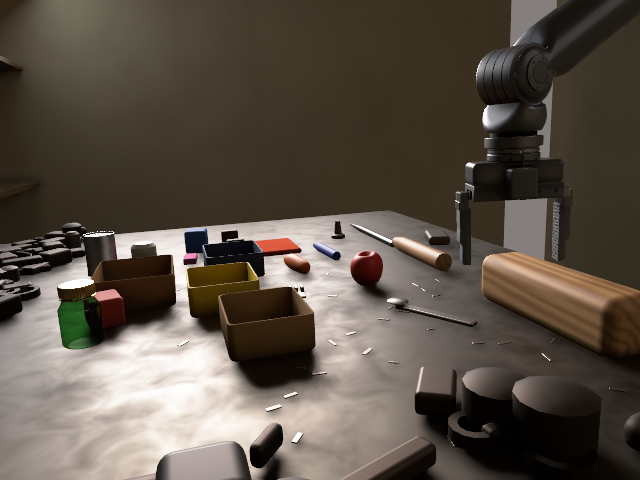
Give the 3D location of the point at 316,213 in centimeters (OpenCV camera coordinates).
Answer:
(-2.0, -15.0, 290.6)

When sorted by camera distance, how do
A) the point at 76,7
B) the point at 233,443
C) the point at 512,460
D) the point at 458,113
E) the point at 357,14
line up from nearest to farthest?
1. the point at 233,443
2. the point at 512,460
3. the point at 76,7
4. the point at 357,14
5. the point at 458,113

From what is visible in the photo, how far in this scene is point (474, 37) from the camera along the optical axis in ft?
9.757

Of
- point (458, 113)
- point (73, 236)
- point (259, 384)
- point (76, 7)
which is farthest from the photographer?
point (458, 113)

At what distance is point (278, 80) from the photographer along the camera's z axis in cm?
271.1

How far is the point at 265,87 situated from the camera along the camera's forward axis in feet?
8.854

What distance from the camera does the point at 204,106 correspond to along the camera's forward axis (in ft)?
8.634

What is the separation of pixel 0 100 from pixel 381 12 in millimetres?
1959

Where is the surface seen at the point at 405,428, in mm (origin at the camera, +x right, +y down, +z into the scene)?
(79, 174, 474)

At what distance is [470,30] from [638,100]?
0.975m

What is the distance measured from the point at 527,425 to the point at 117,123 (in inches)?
99.48

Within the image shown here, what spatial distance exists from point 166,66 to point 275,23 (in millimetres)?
602

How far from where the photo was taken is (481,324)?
0.714 m

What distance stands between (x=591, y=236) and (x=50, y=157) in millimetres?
3040

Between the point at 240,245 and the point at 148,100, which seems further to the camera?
the point at 148,100

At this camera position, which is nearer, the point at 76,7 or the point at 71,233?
the point at 71,233

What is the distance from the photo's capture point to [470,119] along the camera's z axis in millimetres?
3064

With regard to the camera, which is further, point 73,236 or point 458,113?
point 458,113

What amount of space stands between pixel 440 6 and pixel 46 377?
289.2 cm

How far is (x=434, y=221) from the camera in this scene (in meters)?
3.125

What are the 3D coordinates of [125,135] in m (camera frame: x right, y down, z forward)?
(-0.970, -0.521, 2.553)

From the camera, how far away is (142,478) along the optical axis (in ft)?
1.077

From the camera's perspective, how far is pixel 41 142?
2.456 metres
